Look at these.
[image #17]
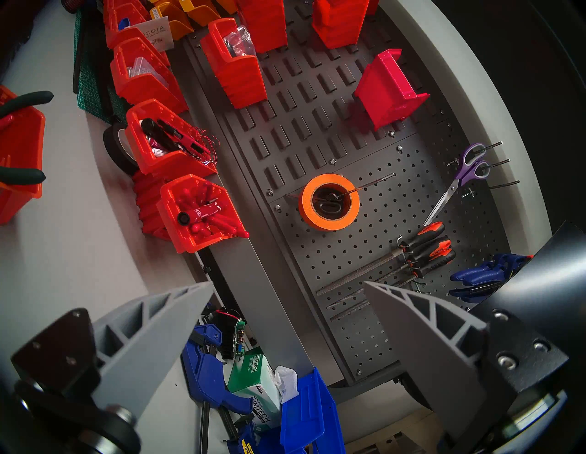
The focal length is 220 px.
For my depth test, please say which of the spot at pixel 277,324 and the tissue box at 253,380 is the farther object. the spot at pixel 277,324
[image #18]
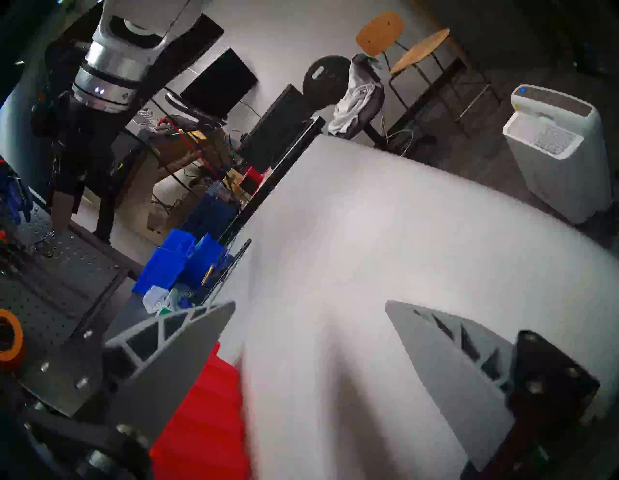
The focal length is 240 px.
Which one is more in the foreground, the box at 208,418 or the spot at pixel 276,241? the box at 208,418
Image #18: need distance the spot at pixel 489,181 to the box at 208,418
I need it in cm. 143.8 cm
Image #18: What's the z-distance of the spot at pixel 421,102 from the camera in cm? 210.1 cm
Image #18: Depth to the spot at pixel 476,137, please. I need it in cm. 132.9 cm
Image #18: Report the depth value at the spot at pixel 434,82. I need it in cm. 204.5 cm
